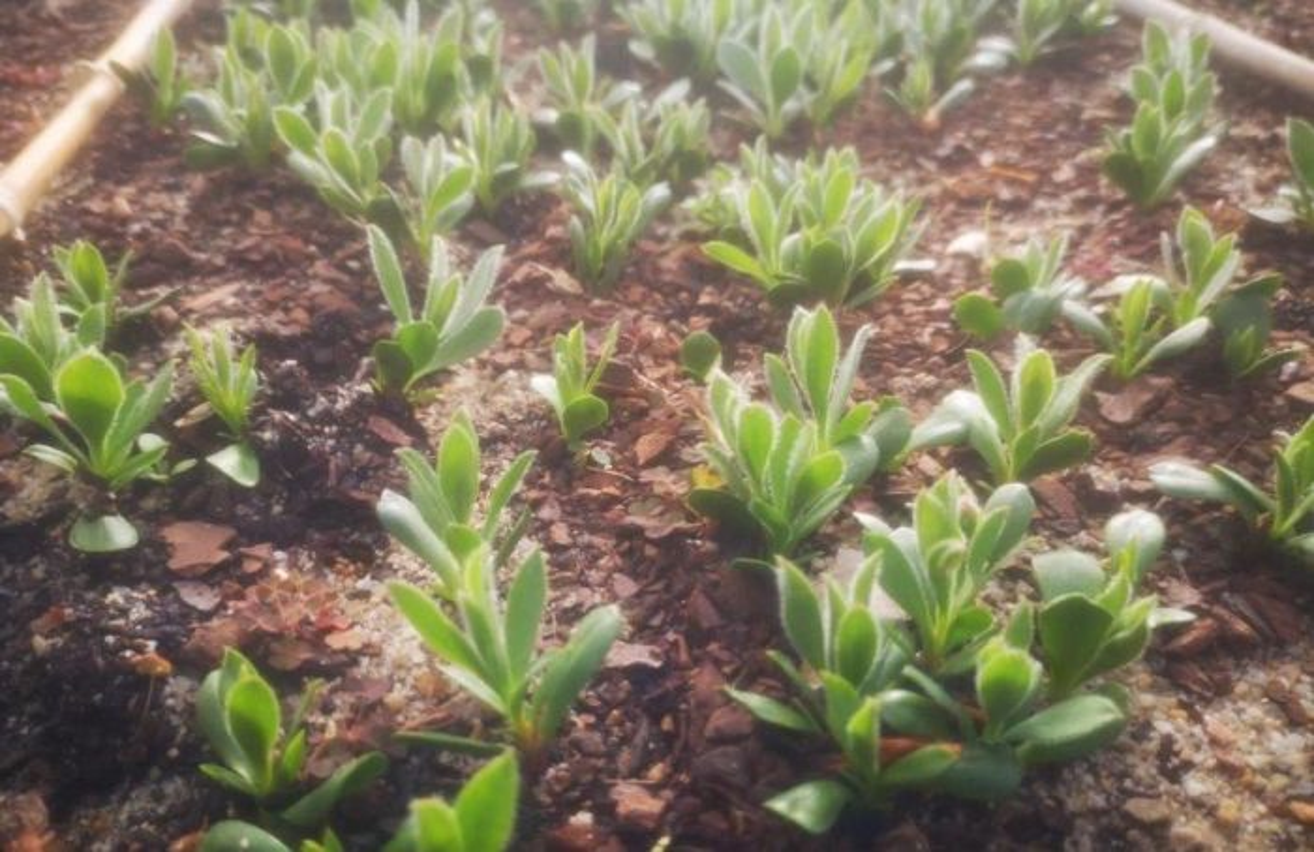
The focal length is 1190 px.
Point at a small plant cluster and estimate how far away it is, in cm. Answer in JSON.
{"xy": [954, 657], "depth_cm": 42.9}
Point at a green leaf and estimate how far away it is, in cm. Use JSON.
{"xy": [1069, 729], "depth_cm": 39.2}
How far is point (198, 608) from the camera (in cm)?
47.2
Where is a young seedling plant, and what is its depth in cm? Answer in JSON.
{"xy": [1016, 415], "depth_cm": 50.5}
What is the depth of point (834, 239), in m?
0.599
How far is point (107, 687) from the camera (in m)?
0.442
